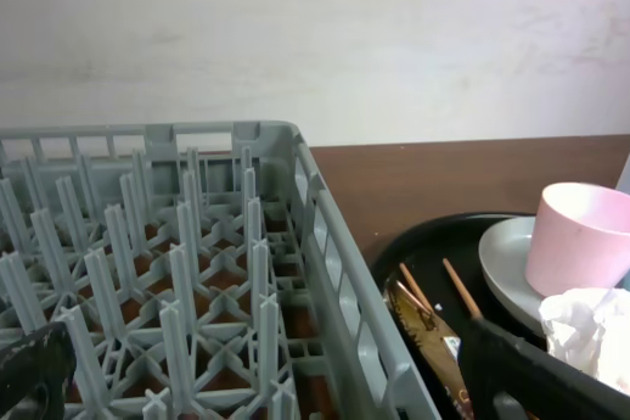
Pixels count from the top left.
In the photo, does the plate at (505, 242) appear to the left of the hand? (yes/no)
no

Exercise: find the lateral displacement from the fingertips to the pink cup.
Just about 241 mm to the right.

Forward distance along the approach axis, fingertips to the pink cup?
170 mm from the fingertips.

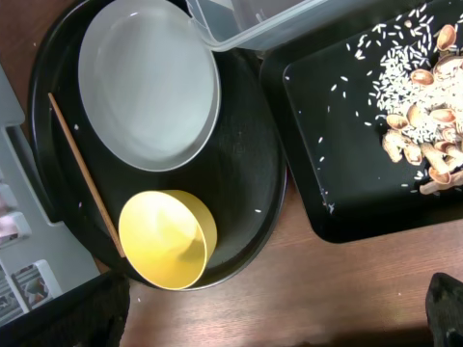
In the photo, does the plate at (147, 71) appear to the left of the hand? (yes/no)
yes

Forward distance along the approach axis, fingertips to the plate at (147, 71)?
301 mm from the fingertips.

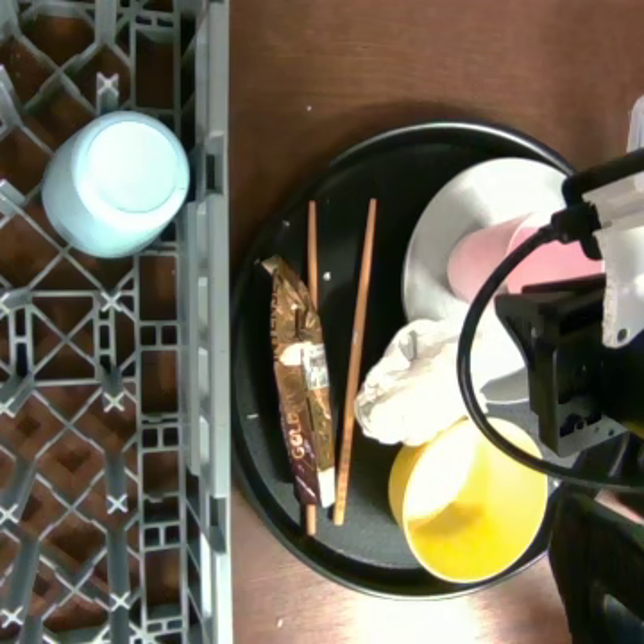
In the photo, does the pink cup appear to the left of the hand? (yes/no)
no

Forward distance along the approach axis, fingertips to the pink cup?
238 mm from the fingertips.

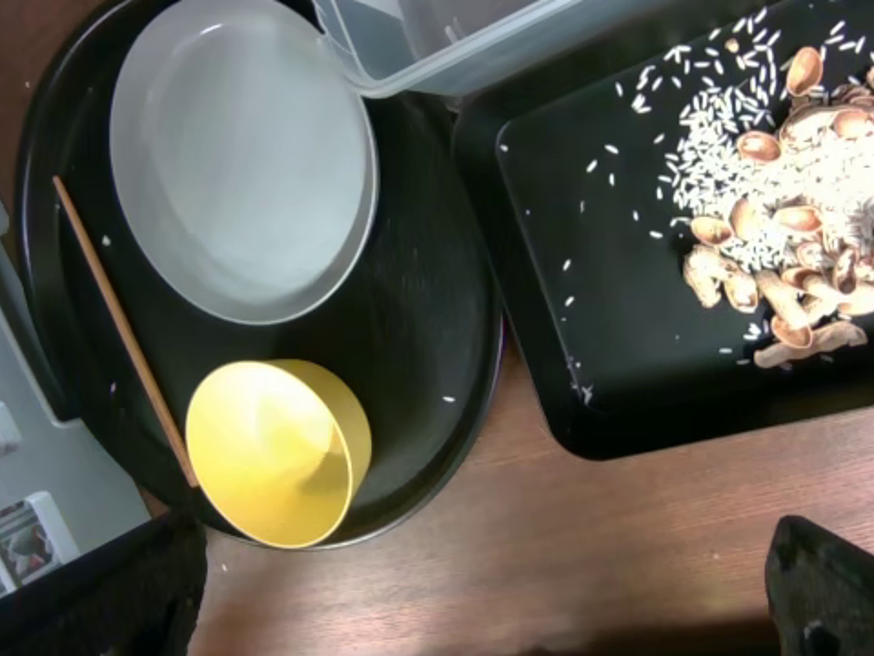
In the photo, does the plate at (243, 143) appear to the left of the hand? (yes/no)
yes

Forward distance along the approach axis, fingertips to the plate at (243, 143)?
299 mm from the fingertips.

